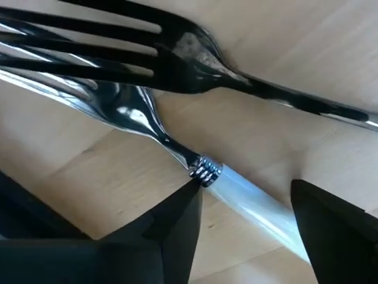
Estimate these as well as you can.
Judging by the wrist camera, the tool tip reaches alignment with the all-metal dark fork seen at [194, 65] by moving up.
I need to move sideways to line up with the all-metal dark fork seen at [194, 65], and the move is 1.9 cm to the left.
From the viewpoint of this photo, the all-metal dark fork seen at [194, 65] is 8.1 cm away.
